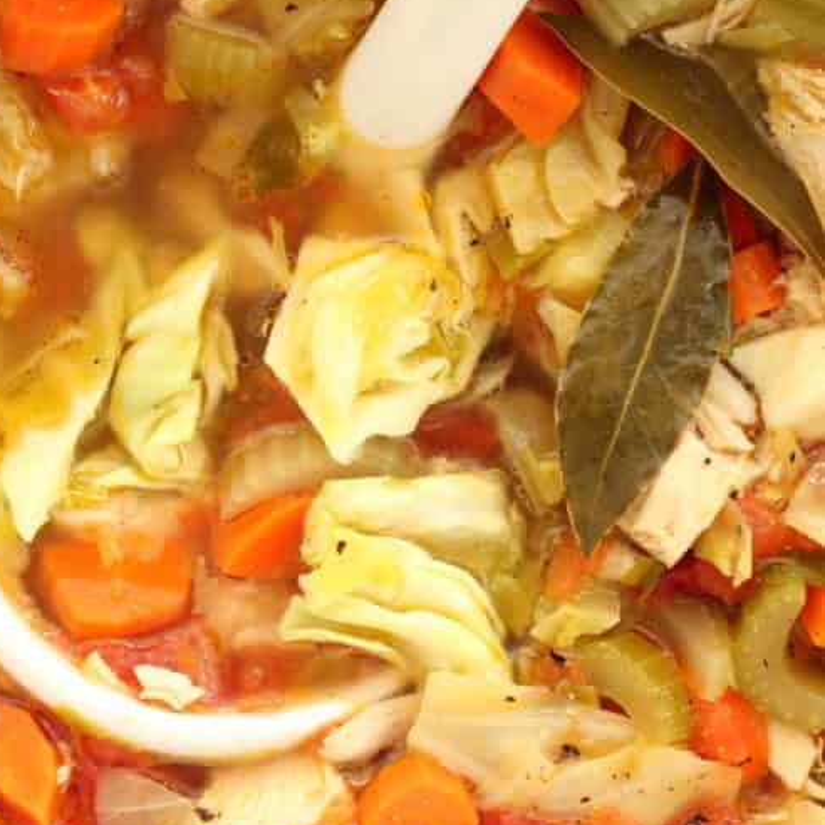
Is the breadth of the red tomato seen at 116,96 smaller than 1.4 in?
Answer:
yes
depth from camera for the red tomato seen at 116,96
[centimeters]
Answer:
51.2 cm
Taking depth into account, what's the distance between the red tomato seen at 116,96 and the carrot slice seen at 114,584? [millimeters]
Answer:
91 mm
